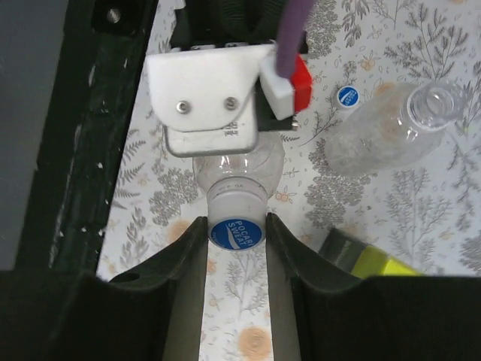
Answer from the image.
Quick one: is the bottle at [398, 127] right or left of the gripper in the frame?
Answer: right
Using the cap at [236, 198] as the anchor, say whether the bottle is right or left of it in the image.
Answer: right
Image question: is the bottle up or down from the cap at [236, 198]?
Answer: up
